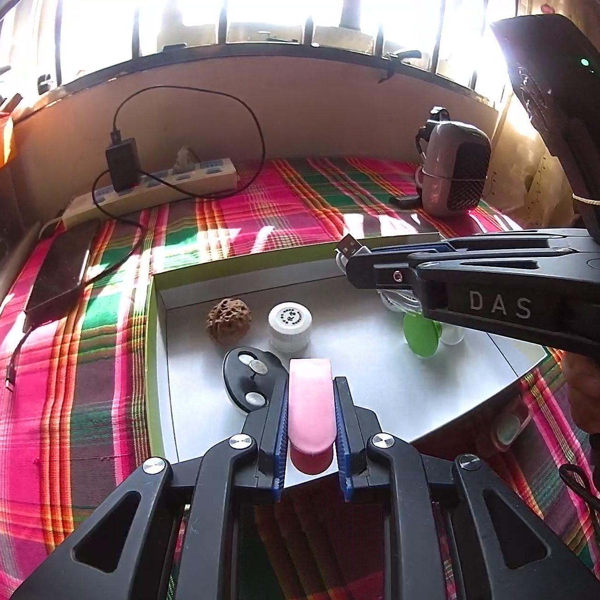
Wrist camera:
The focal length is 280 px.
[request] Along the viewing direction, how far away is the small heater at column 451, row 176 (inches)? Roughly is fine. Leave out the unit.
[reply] 11
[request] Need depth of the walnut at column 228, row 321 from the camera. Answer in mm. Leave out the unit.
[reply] 163
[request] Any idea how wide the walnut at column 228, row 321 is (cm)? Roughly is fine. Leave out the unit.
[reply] 3
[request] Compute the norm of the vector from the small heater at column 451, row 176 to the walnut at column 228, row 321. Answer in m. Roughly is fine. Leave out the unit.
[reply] 0.30
